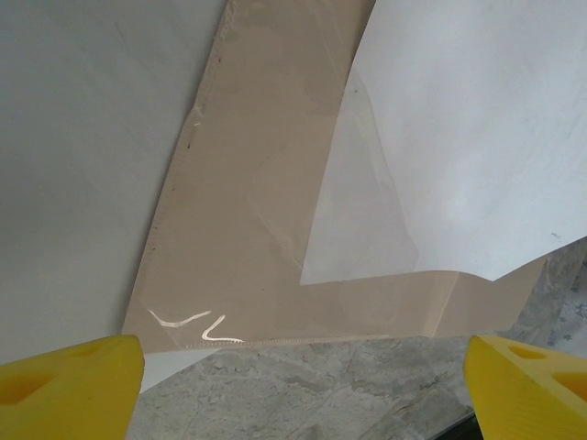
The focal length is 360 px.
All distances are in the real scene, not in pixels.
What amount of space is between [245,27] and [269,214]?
7.6 cm

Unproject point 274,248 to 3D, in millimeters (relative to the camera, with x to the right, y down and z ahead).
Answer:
(-11, 14, 173)

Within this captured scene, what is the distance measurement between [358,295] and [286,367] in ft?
0.20

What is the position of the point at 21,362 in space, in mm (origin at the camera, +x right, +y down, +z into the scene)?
(-58, 30, 74)

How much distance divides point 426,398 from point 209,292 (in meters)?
0.30

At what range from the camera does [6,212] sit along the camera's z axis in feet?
0.34

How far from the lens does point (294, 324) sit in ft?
0.65

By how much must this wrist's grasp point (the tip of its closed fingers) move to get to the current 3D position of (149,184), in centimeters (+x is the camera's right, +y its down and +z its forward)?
(-5.4, -4.8, 3.5)

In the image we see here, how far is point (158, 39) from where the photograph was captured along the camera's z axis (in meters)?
0.12

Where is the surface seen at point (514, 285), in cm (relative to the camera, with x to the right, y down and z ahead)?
(25.2, 7.6, 41.6)

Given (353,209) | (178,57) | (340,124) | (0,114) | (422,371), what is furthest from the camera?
(422,371)

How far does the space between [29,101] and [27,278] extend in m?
0.06

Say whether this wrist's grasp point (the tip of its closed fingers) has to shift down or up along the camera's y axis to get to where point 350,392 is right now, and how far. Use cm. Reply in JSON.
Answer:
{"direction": "down", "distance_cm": 9.1}

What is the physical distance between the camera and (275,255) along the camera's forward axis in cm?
17.4

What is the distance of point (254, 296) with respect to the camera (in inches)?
6.85

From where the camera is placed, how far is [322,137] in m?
0.17

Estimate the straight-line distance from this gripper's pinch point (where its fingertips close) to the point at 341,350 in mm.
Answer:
155

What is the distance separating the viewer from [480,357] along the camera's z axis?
0.282 feet

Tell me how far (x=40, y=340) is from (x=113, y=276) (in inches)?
1.19

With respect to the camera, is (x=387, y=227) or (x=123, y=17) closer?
(x=123, y=17)

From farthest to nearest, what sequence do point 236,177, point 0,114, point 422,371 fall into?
1. point 422,371
2. point 236,177
3. point 0,114

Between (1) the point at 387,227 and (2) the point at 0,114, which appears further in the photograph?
(1) the point at 387,227

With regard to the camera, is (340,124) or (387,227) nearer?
(340,124)

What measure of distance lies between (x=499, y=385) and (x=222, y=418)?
0.15 m

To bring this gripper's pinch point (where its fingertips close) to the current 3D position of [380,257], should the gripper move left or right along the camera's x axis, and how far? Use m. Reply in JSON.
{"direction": "right", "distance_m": 0.051}

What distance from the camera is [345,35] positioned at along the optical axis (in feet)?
0.52

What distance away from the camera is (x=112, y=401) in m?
0.08
